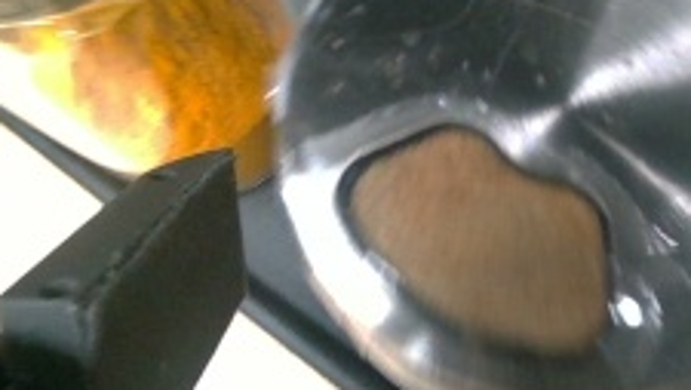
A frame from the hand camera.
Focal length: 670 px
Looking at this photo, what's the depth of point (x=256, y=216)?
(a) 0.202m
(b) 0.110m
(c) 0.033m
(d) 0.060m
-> a
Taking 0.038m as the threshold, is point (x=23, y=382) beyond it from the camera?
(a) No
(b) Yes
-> b
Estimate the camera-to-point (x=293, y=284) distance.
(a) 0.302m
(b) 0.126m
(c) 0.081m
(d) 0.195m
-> d
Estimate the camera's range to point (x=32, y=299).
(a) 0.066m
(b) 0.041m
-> a
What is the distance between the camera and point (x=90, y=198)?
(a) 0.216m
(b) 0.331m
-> a
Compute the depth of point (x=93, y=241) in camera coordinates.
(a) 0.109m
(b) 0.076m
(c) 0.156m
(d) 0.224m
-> b
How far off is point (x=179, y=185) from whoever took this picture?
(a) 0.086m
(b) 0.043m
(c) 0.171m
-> a
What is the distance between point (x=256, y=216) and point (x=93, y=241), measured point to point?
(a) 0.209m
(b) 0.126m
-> b
